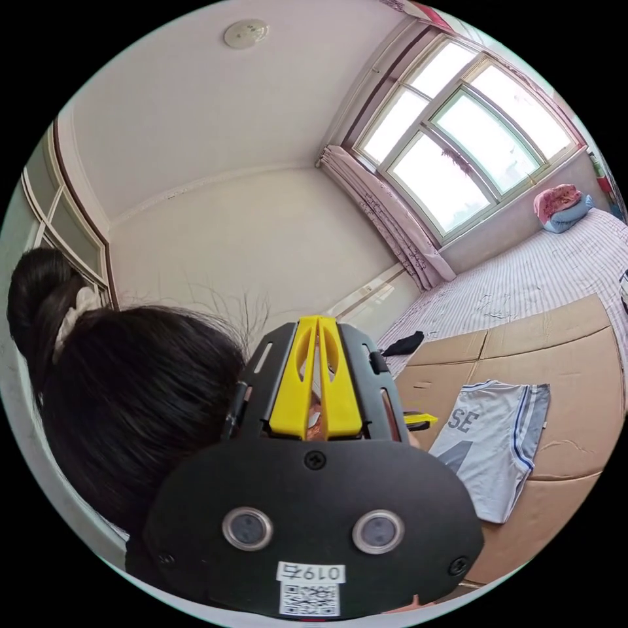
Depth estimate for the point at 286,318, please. ~2.20 m
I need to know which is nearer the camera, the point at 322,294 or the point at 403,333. The point at 403,333
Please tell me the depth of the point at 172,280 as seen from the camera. ~1.93 m
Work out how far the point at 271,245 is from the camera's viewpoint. ~2.48 m
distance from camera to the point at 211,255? ~2.17 m
